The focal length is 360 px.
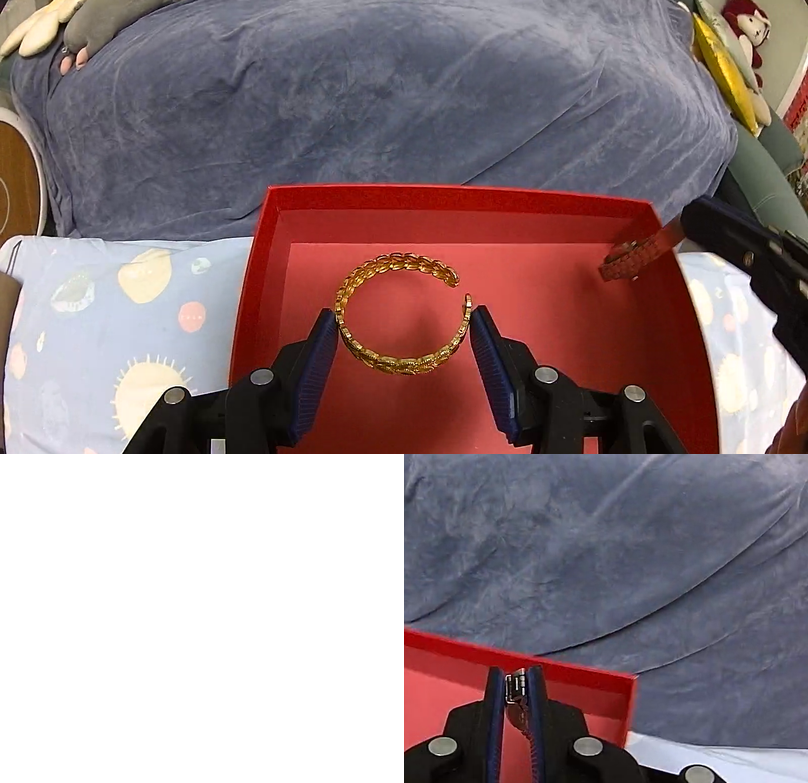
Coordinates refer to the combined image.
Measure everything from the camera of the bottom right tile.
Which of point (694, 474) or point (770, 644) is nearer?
point (694, 474)

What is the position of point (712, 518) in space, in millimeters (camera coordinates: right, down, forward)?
(171, -148, 535)

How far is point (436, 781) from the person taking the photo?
0.07 metres

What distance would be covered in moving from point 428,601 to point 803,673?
2.584ft

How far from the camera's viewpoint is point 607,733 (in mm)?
216

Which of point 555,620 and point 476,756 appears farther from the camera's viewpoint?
point 555,620

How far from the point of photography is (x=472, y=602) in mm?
682

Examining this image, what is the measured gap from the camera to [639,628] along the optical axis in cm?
64.1

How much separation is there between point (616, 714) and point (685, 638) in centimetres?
43.6

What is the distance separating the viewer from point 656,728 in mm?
692

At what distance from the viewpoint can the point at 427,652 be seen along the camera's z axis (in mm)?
210

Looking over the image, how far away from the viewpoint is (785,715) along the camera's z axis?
0.67 meters

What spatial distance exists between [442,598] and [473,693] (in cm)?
54.2

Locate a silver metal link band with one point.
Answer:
(516, 691)

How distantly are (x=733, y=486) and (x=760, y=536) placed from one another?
0.288ft

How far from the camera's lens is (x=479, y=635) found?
69.9 centimetres

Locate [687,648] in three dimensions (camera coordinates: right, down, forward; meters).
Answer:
(0.146, 0.055, 0.636)
